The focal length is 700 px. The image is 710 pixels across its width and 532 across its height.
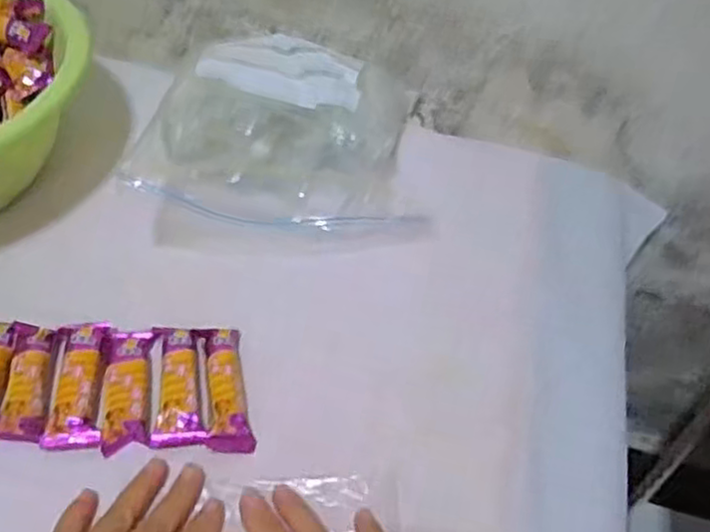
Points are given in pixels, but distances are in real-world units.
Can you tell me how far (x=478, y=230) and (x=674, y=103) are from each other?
225 mm

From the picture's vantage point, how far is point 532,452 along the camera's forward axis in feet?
1.48

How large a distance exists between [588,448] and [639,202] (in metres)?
0.31

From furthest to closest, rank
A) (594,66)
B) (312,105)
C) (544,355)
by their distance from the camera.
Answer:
(594,66) → (312,105) → (544,355)

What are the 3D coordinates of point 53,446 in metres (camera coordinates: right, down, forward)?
(-0.178, 0.107, 0.404)

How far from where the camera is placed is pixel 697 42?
0.59 m

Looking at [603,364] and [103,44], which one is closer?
[603,364]

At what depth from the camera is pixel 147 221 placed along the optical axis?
53.4cm

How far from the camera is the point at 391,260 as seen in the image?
0.55m

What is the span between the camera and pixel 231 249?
1.787 feet

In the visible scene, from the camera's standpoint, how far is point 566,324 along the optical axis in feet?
1.76

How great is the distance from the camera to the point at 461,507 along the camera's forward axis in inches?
16.47

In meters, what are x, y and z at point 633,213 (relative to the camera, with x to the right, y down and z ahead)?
(0.265, -0.050, 0.679)

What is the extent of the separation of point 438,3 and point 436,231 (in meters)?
0.22

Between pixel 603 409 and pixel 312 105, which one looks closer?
pixel 603 409

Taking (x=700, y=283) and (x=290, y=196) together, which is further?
(x=700, y=283)

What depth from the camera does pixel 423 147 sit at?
632mm

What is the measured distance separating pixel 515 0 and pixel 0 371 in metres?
0.50

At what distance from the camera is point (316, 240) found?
55.7 cm

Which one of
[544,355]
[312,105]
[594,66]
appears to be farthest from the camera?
[594,66]

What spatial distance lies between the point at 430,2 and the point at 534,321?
303mm

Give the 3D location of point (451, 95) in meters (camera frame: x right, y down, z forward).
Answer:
(0.092, -0.165, 0.677)

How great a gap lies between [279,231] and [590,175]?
31.9 cm
